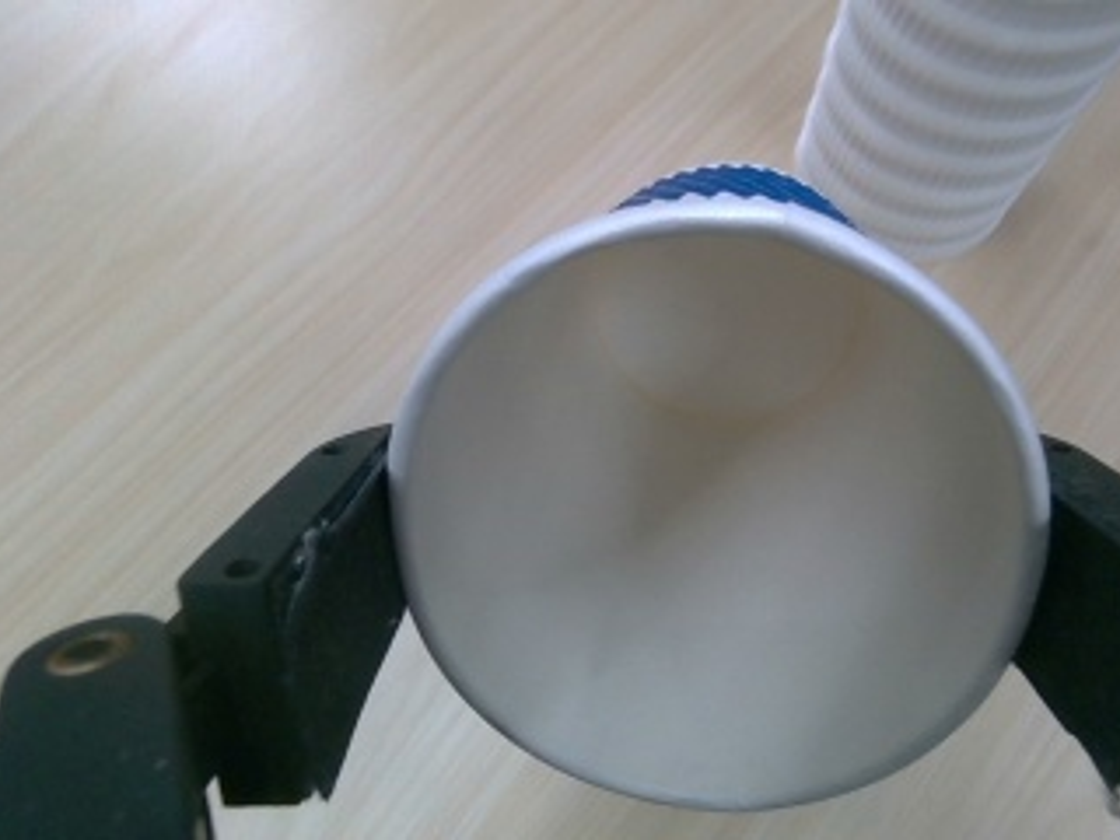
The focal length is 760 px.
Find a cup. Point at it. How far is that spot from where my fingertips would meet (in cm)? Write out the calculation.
Where the fingertips would meet: pixel (681, 463), depth: about 11.2 cm
Cup: pixel (719, 463), depth: about 13.4 cm
Forward = object depth - fingertip depth = 13.4 - 11.2 = 2.2 cm
Right of the fingertips: about 0.9 cm
Down from the fingertips: about 0.1 cm
Distance = sqrt(forward^2 + right^2 + down^2) = sqrt(2.2^2 + 0.9^2 + 0.1^2) = 2.4 cm
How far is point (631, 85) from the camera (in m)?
0.297
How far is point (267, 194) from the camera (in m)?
0.277
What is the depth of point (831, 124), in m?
0.241
